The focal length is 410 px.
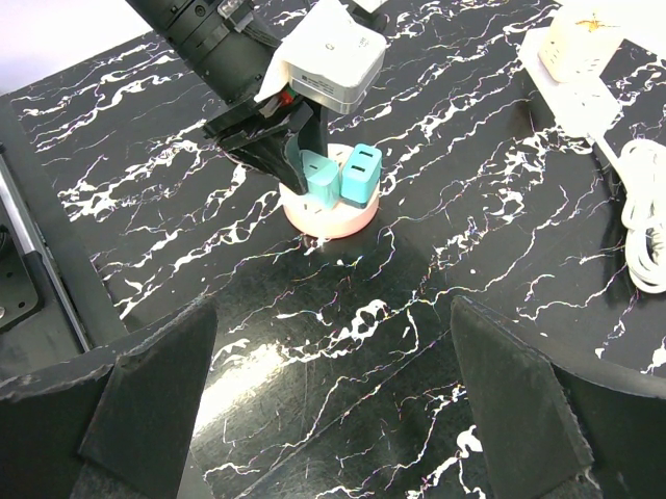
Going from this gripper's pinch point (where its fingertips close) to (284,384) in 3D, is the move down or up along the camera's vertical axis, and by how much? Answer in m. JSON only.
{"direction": "down", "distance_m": 0.090}

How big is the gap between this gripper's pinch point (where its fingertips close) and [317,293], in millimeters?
233

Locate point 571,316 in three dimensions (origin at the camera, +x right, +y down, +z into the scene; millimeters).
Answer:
(209, 56, 360)

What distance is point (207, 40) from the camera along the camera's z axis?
0.247 meters

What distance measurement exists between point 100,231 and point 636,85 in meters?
0.648

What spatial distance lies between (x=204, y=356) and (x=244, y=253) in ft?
0.907

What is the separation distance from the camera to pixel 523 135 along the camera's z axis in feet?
1.522

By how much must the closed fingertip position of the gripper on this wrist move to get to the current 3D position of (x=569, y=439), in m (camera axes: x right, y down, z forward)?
(0.044, 0.014, -0.076)

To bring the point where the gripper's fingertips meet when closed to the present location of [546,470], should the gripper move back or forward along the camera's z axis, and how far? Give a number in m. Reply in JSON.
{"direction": "back", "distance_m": 0.067}

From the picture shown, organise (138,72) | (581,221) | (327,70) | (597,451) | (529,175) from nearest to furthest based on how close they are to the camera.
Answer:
(597,451), (327,70), (581,221), (529,175), (138,72)

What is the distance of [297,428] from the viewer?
32.6 cm

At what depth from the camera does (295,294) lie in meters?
0.382

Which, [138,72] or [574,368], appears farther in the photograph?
[138,72]

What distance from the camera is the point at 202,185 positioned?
0.449 m

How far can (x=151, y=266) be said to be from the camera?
1.321ft

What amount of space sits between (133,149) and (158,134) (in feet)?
0.111

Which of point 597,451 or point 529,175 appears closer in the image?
point 597,451

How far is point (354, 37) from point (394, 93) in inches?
12.55

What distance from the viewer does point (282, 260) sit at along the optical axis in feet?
1.310

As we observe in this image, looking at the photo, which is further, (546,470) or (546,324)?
(546,324)

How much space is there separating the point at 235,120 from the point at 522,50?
429mm

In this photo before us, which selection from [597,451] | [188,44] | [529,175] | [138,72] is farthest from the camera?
[138,72]

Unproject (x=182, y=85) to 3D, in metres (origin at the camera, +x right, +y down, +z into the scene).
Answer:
(-0.202, -0.220, 0.529)

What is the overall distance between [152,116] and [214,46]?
0.988 feet

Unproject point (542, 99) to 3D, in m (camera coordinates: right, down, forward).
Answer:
(0.250, -0.188, 0.491)

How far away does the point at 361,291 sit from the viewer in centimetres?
38.0

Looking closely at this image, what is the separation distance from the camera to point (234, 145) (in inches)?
11.77
